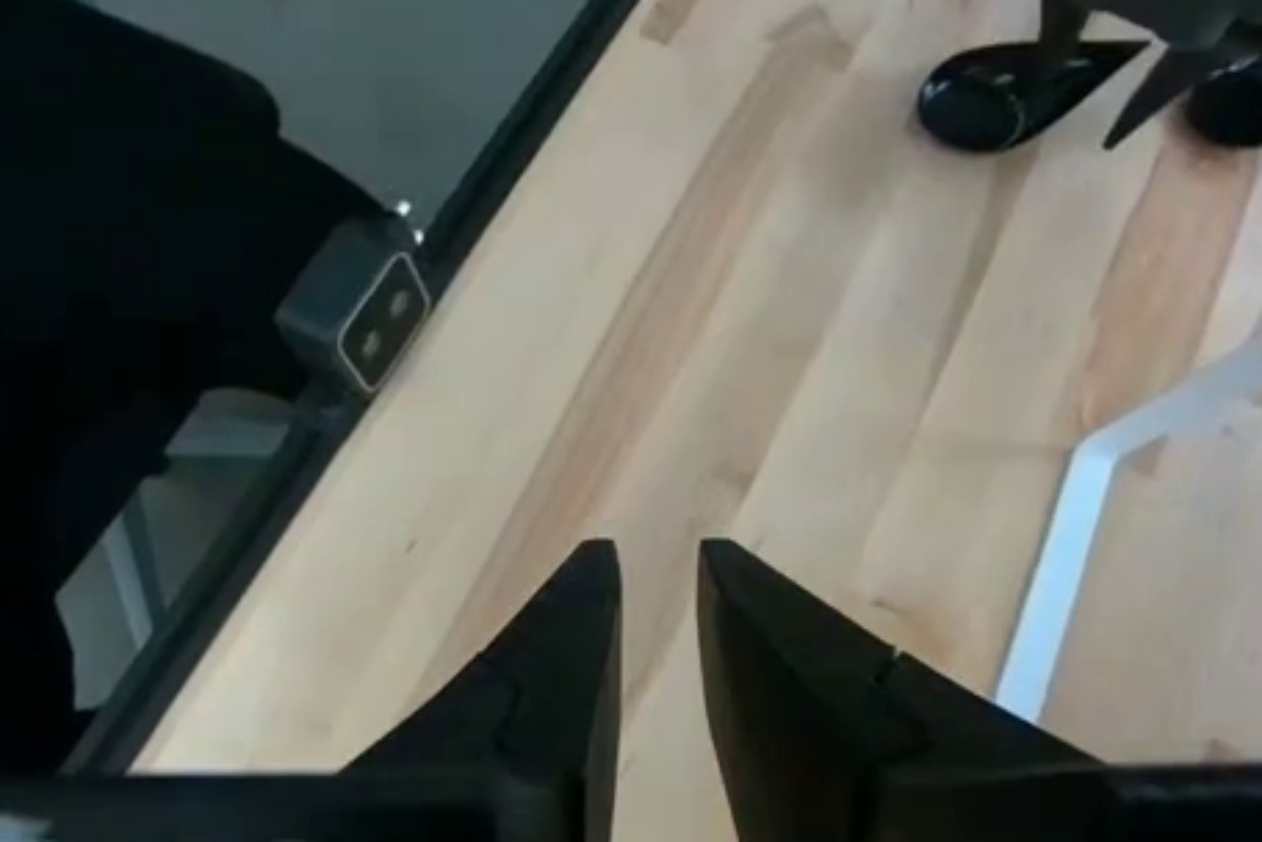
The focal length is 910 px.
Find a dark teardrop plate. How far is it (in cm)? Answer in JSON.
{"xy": [989, 106], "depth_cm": 37.4}
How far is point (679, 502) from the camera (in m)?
0.33
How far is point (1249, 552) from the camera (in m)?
0.33
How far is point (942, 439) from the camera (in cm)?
34.0
